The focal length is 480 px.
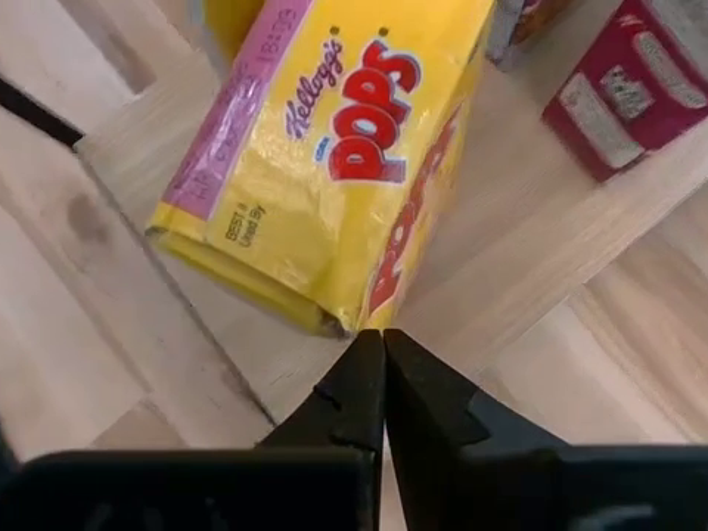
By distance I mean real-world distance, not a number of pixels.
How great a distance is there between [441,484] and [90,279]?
25.2cm

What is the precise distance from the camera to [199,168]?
101mm

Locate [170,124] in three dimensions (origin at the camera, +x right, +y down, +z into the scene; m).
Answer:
(-0.086, -0.066, 0.222)

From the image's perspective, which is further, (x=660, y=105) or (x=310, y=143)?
(x=660, y=105)

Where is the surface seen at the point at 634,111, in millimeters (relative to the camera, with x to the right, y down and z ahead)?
(95, -52, 163)

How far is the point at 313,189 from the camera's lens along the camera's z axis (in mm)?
105

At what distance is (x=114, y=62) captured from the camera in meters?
0.279

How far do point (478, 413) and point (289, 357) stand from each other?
0.143 m

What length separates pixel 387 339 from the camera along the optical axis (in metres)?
0.098

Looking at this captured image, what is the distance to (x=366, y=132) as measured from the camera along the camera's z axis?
0.355ft

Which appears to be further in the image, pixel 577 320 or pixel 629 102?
pixel 577 320

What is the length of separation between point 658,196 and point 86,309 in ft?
0.933

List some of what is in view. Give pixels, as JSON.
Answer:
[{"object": "yellow box", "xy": [359, 320]}]

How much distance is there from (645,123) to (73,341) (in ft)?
0.920

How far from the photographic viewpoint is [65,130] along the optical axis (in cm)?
27.4

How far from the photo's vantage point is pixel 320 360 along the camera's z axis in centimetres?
20.0

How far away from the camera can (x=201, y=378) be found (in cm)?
24.6

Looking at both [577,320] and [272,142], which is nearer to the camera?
[272,142]
